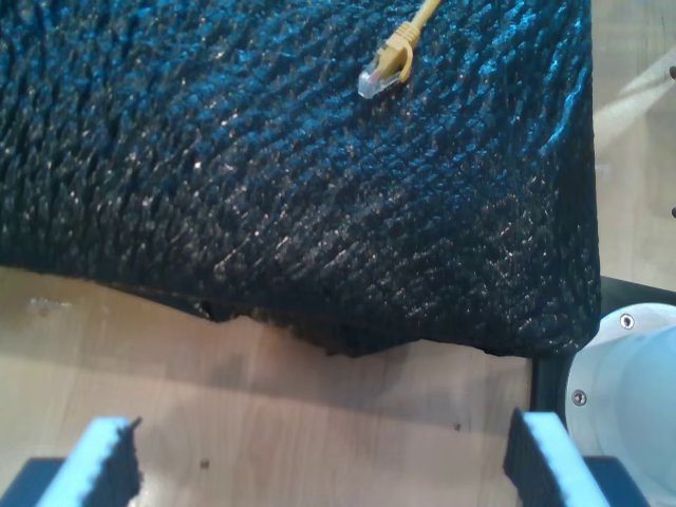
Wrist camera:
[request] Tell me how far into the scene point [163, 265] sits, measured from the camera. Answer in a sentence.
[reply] From the lens, point [163, 265] is about 9.6 inches away.
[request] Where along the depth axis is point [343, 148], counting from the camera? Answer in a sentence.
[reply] Seen from the camera, point [343, 148] lies at a depth of 10.4 inches.
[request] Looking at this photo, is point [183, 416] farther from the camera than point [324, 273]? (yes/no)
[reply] yes
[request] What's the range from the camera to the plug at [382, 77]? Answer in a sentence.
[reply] Measured from the camera, the plug at [382, 77] is 10.9 inches away.
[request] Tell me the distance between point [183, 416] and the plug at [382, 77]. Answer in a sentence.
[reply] In the real scene, point [183, 416] and the plug at [382, 77] are separated by 7.3 inches, point to point.
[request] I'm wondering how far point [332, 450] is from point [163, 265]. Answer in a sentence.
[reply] The actual distance between point [163, 265] and point [332, 450] is close to 5.6 inches.
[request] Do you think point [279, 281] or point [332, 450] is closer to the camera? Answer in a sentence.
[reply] Out of point [279, 281] and point [332, 450], closest to the camera is point [279, 281].
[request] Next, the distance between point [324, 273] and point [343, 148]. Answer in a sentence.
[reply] The distance of point [324, 273] from point [343, 148] is about 2.1 inches.
